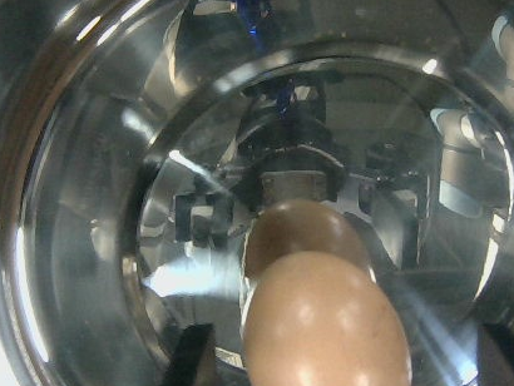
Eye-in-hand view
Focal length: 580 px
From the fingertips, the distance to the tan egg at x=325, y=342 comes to 1.1 in.
